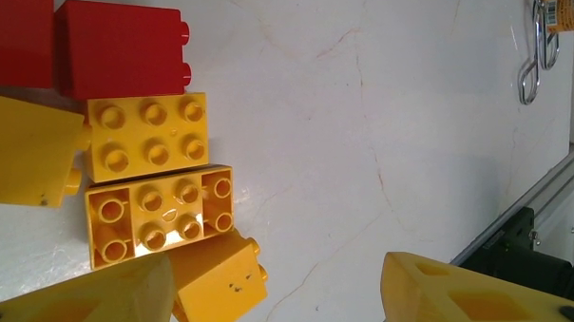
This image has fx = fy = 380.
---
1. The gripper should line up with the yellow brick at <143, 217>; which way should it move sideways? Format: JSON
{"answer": "left"}
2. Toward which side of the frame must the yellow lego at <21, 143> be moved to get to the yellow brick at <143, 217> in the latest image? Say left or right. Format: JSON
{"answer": "right"}
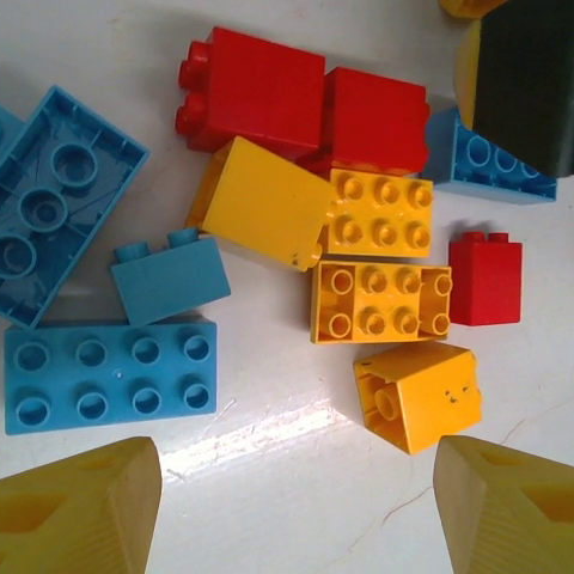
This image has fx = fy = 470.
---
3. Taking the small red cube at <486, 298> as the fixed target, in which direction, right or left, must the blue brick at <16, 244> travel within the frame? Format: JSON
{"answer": "right"}
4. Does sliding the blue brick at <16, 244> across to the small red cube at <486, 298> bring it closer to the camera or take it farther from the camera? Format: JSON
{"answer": "farther"}
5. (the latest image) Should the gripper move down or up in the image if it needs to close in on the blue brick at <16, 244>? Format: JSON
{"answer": "up"}
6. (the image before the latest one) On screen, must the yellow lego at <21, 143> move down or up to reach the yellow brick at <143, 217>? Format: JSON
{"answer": "down"}
